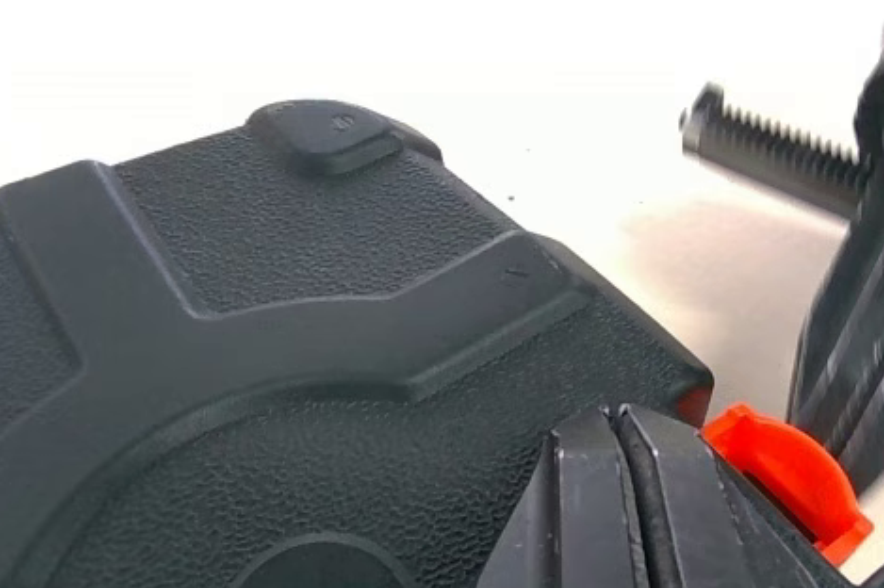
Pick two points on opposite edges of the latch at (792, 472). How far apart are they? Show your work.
True size: about 2.6 cm
Edge pixels: (727, 409), (862, 540)
Size in the image = sqrt((862 - 727)^2 + (540 - 409)^2) = 188 px
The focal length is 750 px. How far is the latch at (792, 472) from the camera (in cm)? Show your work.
Distance = focal length * true size / size in the image = 750 * 2.6 / 188 = 10.4 cm
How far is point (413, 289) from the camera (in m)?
0.125
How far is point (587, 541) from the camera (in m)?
0.065
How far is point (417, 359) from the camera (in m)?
0.113
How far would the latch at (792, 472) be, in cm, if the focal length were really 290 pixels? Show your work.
Distance = focal length * true size / size in the image = 290 * 2.6 / 188 = 4.0 cm
